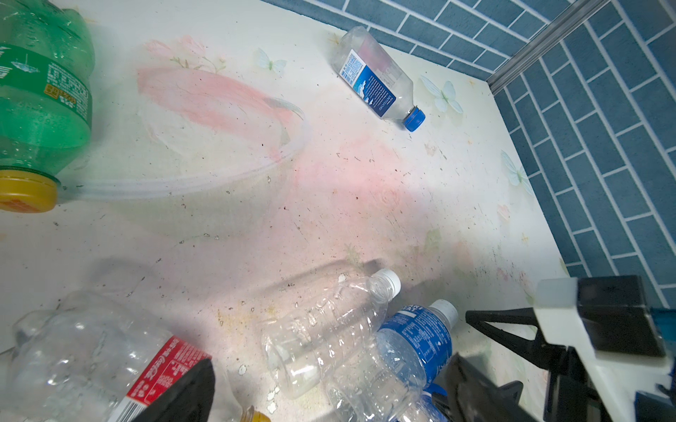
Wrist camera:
Query: Reading this image like a line of Arabic text, which would you reach first, the green bottle seen at column 45, row 38 or the white bottle seen at column 362, row 62?
Result: The white bottle.
Query: Slicing the image top to bottom at a point between the white bottle seen at column 362, row 62 and the green bottle seen at column 45, row 38, would the white bottle seen at column 362, row 62 be in the right or left half?
Result: Right.
Query: Suppose the white bottle seen at column 362, row 62 and the green bottle seen at column 45, row 38 traded spots. Would the white bottle seen at column 362, row 62 then be nearer the camera than the green bottle seen at column 45, row 38?
Result: Yes.
Query: If you ran a tape measure from the lens to each object, which of the green bottle seen at column 45, row 38 or the white bottle seen at column 362, row 62 would give the larger reading?
Result: The white bottle.
